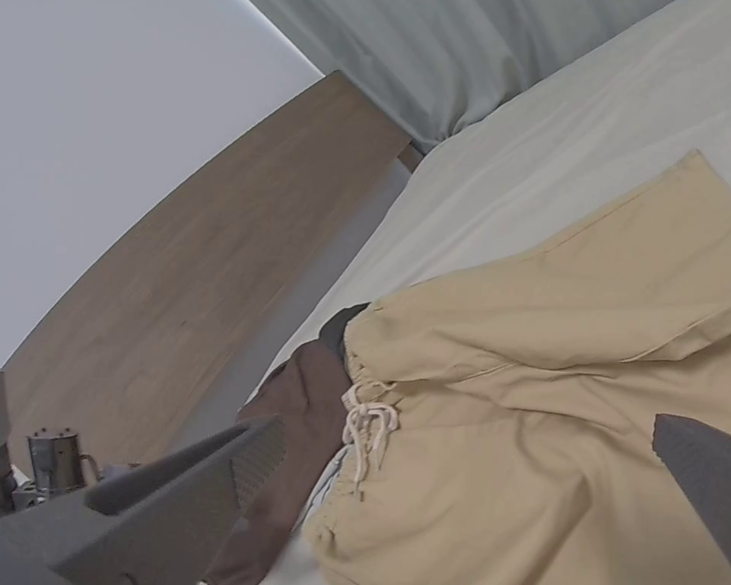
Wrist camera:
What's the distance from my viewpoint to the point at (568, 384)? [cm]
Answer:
The point at (568, 384) sits about 24.6 centimeters away.
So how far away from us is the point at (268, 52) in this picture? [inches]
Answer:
It's about 50.7 inches away.
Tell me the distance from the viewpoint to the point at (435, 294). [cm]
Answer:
Roughly 50.2 centimeters from the viewpoint.
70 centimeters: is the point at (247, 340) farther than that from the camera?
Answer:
yes
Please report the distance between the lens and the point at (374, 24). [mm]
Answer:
1131 millimeters from the camera.
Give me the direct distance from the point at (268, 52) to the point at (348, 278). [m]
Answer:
Roughly 0.933 meters.
